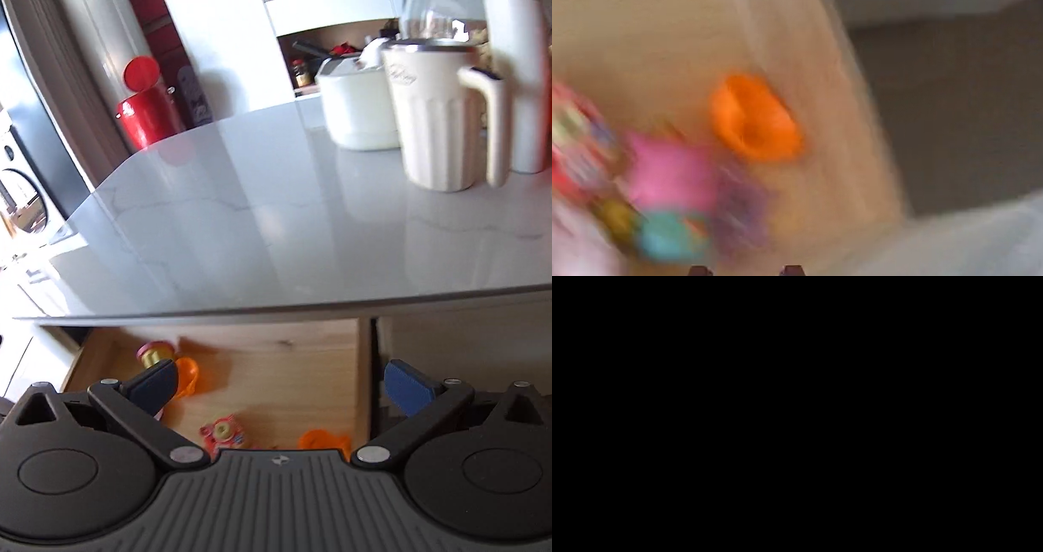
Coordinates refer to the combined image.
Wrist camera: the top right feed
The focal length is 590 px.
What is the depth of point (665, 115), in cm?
30.0
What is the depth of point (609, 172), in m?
0.268
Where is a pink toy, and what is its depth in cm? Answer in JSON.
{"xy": [668, 183], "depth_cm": 27.0}
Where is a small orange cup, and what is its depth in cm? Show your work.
Position in the image: (754, 116)
Endpoints: (718, 84), (788, 163)
Apparent size = √((788 − 718)² + (163 − 84)²) = 106 px
True size ≈ 5.7 cm
Distance from the camera = focal length × true size / apparent size = 590 × 5.7 / 106 = 31.7 cm
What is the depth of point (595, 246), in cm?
24.2
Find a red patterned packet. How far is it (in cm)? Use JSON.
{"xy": [562, 132], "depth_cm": 25.7}
